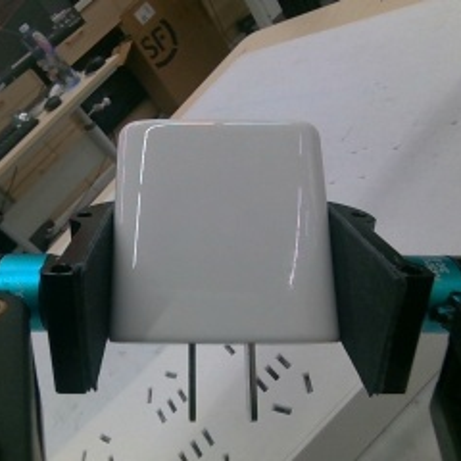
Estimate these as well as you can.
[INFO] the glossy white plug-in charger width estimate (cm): 4
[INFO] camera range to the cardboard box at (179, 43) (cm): 251
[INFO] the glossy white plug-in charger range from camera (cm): 8
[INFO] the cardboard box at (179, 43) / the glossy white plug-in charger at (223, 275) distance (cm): 268
